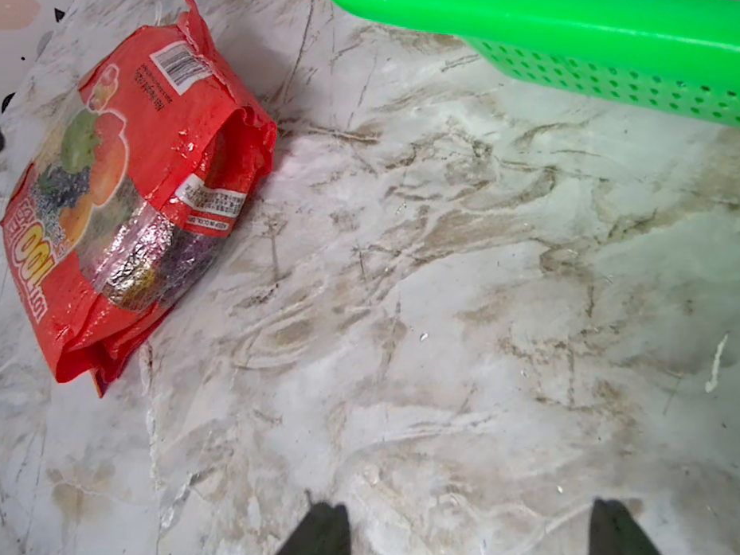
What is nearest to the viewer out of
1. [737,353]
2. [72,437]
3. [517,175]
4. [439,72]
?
[737,353]

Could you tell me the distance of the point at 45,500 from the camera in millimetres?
346

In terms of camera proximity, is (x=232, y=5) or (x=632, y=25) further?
(x=232, y=5)

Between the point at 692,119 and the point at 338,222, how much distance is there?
0.167 metres

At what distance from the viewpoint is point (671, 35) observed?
9.5 cm

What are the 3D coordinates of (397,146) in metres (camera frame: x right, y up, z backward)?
(0.015, 0.062, -0.264)

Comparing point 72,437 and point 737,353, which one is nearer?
point 737,353

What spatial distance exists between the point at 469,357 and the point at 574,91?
0.362ft

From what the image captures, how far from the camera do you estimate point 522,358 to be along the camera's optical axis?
0.199 m

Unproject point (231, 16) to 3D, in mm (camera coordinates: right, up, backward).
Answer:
(-95, 174, -389)

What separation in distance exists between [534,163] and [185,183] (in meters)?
0.171

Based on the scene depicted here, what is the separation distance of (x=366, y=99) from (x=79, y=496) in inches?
9.78

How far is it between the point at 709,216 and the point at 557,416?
85mm

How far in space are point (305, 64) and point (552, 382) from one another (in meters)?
0.230

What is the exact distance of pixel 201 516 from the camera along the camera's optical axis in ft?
0.896

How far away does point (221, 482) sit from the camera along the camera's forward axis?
27.1 centimetres

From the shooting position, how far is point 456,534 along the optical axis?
0.198 meters

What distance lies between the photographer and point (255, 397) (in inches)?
10.74

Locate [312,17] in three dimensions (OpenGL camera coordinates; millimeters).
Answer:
(-34, 153, -336)

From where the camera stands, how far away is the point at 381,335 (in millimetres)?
240

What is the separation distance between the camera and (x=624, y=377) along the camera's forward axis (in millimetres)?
175

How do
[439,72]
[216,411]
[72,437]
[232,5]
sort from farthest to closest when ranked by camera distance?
[232,5]
[72,437]
[216,411]
[439,72]
